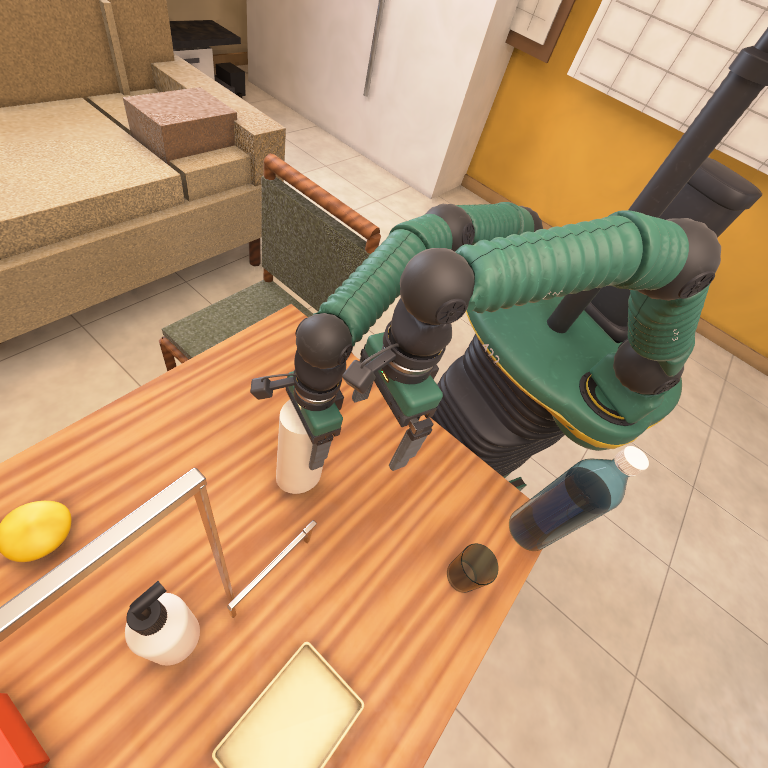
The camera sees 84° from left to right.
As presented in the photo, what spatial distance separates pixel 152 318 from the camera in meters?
1.931

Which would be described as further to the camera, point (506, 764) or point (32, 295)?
point (32, 295)

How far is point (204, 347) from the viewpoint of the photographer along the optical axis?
135.0 cm

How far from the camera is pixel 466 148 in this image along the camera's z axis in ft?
10.124

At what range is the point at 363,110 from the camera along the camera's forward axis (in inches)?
122.98

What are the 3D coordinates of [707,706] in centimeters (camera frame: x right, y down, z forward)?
(112.8, 112.5, 147.3)

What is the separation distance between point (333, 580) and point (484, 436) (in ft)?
1.668

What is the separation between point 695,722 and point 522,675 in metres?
0.626

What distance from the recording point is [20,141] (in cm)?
152.3

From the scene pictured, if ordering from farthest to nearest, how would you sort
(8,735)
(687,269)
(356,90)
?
(356,90) > (8,735) > (687,269)

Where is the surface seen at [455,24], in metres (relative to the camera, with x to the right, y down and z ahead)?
(0.415, -2.087, 2.453)

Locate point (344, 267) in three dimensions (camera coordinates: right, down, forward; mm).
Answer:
(-118, -349, 1265)

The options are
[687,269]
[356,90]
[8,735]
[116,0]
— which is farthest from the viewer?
[356,90]

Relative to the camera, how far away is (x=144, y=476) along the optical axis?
791 millimetres

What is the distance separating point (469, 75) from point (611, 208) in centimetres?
125.7

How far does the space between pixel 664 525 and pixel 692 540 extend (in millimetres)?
131

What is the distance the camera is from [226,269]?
2.229m

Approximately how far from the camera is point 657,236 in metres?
0.420

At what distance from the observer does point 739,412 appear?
2480 millimetres

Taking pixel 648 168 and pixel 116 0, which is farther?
pixel 648 168

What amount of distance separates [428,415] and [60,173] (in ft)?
5.580

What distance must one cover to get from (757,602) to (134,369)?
2768 mm

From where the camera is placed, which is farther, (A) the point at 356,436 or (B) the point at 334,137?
(B) the point at 334,137
